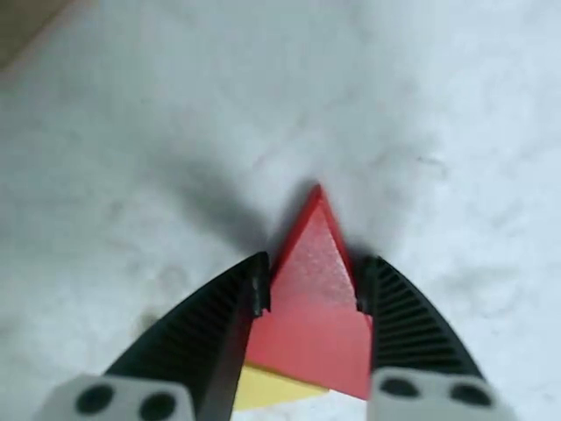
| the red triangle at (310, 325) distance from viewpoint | 0.12 meters |
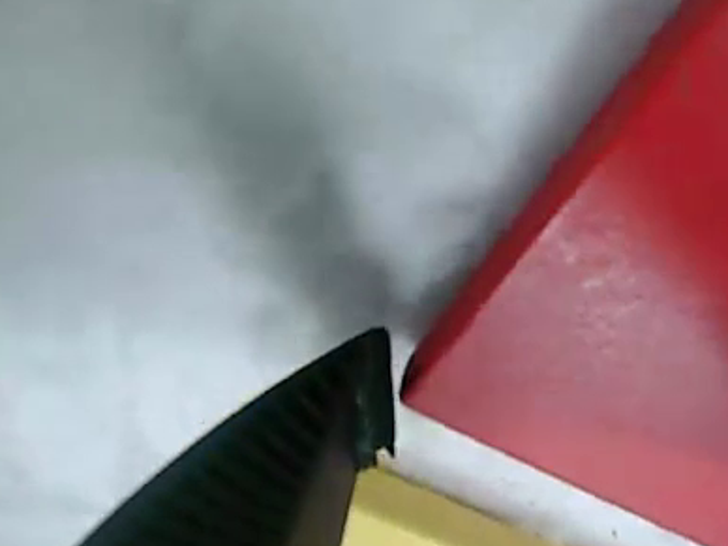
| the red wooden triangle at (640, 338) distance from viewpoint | 0.09 meters |
